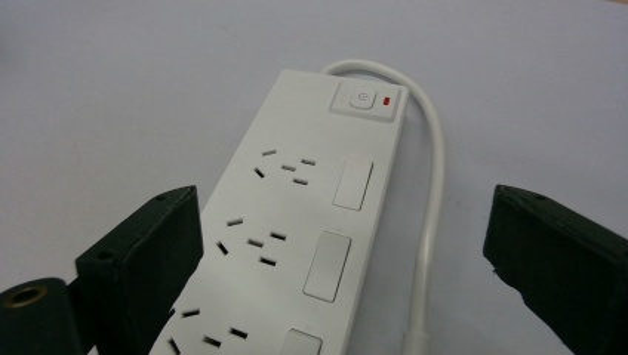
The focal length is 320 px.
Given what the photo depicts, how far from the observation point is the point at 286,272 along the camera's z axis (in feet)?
0.46

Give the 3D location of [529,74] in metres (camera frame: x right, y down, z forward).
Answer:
(0.154, -0.073, 0.228)

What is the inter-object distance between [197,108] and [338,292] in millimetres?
176

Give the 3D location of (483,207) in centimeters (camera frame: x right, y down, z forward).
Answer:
(9.3, 1.7, 17.6)

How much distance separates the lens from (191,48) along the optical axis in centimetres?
28.8

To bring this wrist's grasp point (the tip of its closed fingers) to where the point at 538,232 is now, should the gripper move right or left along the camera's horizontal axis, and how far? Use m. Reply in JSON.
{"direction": "right", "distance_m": 0.043}

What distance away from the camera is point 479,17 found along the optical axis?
0.27m

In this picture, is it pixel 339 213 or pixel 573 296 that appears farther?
pixel 339 213

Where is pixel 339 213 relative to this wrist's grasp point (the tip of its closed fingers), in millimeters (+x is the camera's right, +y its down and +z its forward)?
(4, 11, 42)

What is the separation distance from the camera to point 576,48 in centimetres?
23.8

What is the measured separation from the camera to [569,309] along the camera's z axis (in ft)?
0.22

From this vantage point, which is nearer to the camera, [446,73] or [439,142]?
[439,142]

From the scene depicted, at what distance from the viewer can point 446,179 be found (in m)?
0.19

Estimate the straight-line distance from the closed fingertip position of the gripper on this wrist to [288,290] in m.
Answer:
0.05

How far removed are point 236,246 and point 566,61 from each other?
0.26 m

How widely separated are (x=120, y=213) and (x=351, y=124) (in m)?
0.15

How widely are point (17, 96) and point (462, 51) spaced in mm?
371

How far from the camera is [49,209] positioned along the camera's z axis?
0.20m

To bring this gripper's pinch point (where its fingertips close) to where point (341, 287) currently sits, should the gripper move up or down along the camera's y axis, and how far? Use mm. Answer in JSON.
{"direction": "down", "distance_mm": 40}

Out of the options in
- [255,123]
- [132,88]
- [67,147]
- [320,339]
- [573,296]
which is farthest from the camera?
[132,88]

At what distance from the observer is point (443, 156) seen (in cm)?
16.7

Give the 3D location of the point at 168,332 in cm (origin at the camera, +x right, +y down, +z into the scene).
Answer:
(-6.0, 6.5, 13.3)

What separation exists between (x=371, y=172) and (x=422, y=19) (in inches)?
7.28

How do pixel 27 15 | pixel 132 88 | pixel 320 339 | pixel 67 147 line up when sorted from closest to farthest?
pixel 320 339
pixel 67 147
pixel 132 88
pixel 27 15

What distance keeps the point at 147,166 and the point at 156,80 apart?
0.09 metres

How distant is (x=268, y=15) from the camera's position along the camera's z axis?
0.30 m
